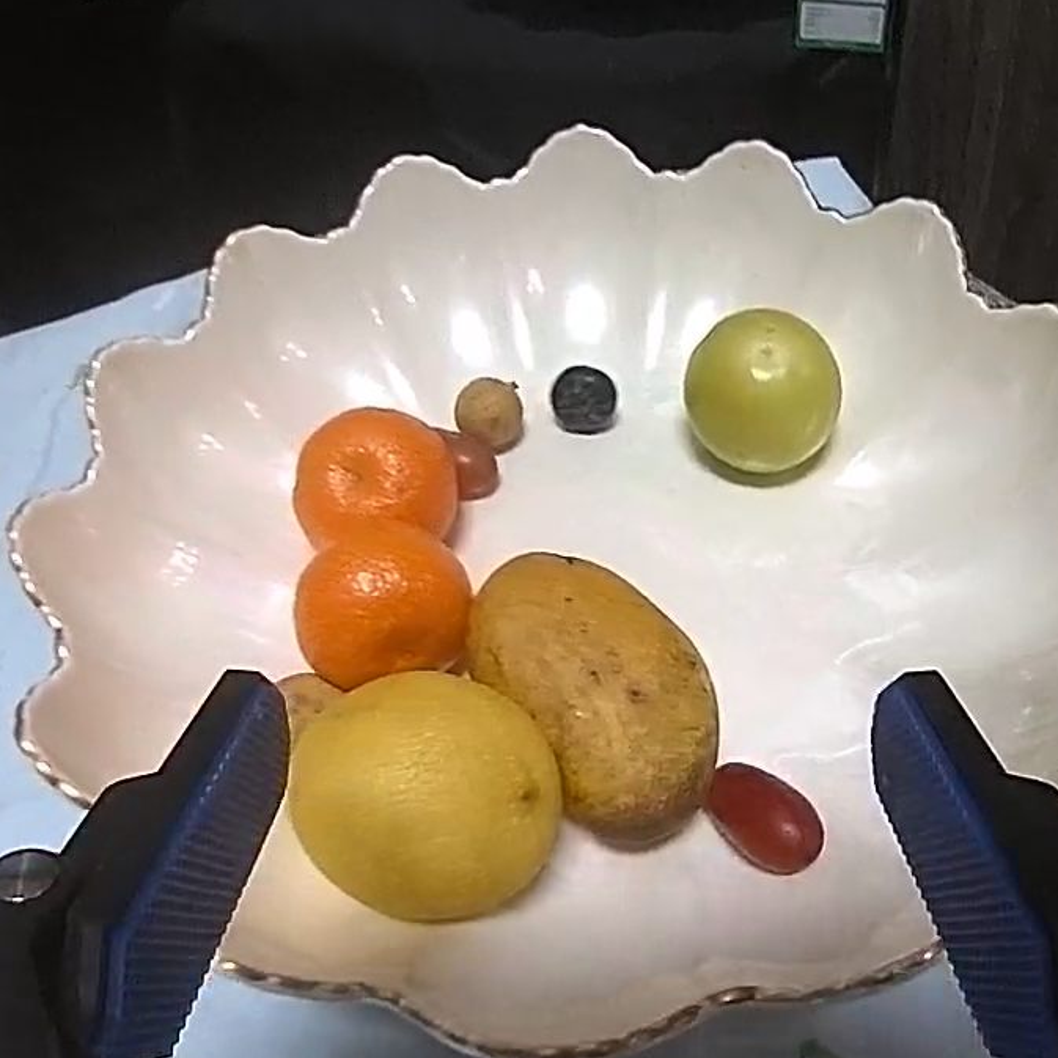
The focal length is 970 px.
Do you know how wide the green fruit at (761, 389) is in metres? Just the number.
0.046
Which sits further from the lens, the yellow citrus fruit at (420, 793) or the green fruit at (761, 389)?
green fruit
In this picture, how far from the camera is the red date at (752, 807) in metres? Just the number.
0.205
